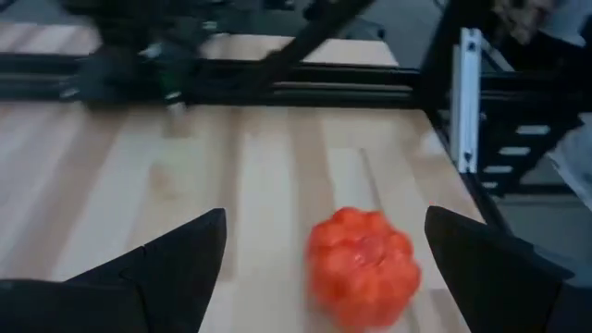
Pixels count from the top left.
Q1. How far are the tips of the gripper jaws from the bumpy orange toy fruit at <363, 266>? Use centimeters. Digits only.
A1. 8.8

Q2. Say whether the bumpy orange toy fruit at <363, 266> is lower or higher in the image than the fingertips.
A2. lower

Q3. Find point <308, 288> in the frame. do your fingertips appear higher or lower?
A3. higher

